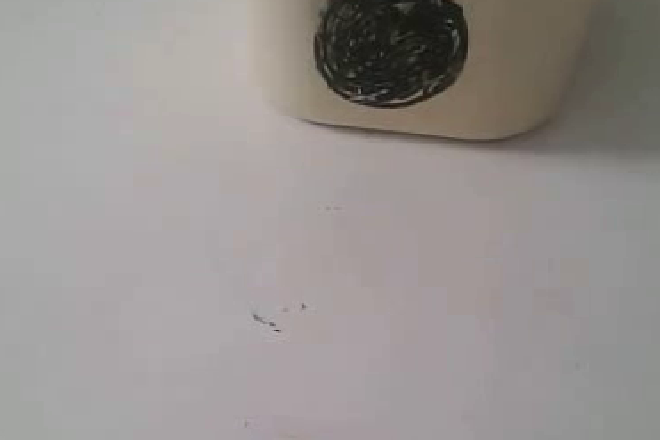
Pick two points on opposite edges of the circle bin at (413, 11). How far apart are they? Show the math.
True size ≈ 14.9 cm
Edge pixels: (249, 13), (589, 13)
Size in the image = 589 - 249 = 340 px
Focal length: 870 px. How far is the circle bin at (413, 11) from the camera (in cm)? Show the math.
Distance = focal length * true size / size in the image = 870 * 14.9 / 340 = 38.1 cm
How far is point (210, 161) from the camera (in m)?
0.412
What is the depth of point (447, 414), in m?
0.300
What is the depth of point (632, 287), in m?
0.351
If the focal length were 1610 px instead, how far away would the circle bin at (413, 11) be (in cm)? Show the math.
Distance = focal length * true size / size in the image = 1610 * 14.9 / 340 = 70.6 cm
